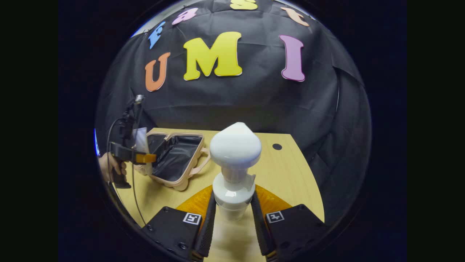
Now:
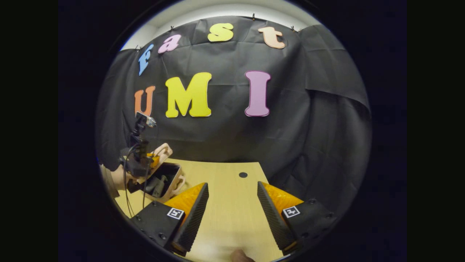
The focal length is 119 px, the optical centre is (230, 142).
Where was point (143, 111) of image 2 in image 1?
[155, 80]
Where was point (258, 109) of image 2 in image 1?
[294, 73]
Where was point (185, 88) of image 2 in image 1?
[209, 46]
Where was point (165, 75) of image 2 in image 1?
[182, 39]
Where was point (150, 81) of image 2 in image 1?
[164, 49]
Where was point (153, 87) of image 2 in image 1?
[168, 53]
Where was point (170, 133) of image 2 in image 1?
[189, 98]
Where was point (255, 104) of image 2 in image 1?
[291, 67]
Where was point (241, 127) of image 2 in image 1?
[276, 90]
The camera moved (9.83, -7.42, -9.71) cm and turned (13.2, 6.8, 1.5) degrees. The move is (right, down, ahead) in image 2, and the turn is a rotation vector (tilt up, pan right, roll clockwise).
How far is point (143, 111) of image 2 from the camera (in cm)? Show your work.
Same point in image 1: (155, 80)
Lens distortion: too large to triangulate
Estimated depth ≈ 74.4 cm
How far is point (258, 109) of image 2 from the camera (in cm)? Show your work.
Same point in image 1: (294, 73)
Lens distortion: too large to triangulate
Estimated depth ≈ 72.4 cm
